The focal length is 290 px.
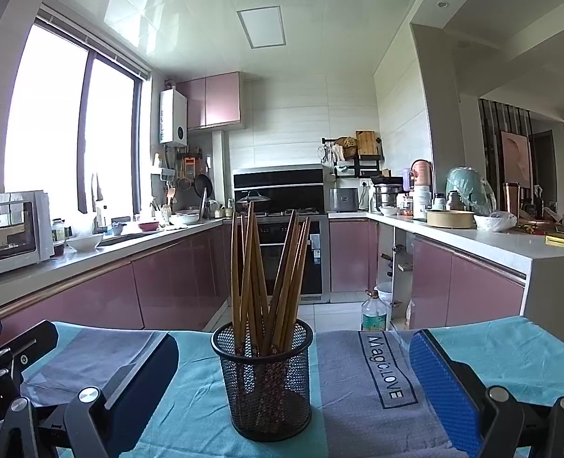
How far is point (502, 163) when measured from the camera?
8.683ft

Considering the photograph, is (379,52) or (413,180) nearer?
(413,180)

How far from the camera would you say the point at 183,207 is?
2.693 metres

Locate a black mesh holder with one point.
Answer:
(266, 388)

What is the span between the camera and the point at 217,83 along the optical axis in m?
2.616

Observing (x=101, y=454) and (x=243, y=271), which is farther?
(x=243, y=271)

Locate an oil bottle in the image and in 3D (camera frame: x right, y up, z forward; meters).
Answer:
(373, 310), at (0.578, -0.506, 1.688)

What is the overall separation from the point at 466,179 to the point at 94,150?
239.7 cm

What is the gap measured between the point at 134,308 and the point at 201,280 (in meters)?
0.876

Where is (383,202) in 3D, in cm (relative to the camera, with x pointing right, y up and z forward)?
(75.2, 20.6, 205.0)

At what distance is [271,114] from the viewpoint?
286.6 cm

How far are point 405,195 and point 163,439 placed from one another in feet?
6.409

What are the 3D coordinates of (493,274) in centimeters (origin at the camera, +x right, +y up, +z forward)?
(56.9, -10.9, 61.4)

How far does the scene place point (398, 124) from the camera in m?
2.182

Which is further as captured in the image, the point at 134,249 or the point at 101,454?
the point at 134,249

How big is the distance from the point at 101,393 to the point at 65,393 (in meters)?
0.326

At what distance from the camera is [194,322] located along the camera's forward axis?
171.0 centimetres

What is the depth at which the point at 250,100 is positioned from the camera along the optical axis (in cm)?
286.3

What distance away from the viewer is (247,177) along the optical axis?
282.7cm
